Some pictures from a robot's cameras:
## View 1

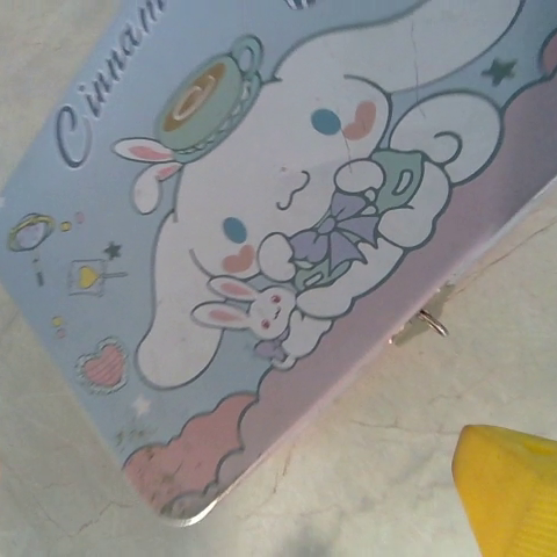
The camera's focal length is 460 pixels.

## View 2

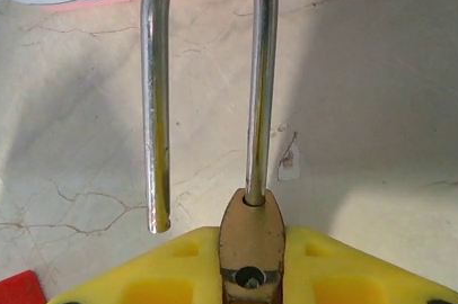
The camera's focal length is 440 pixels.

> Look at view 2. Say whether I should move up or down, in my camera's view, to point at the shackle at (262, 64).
up
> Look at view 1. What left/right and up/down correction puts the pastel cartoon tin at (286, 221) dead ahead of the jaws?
right: 1.5 centimetres, up: 3.6 centimetres
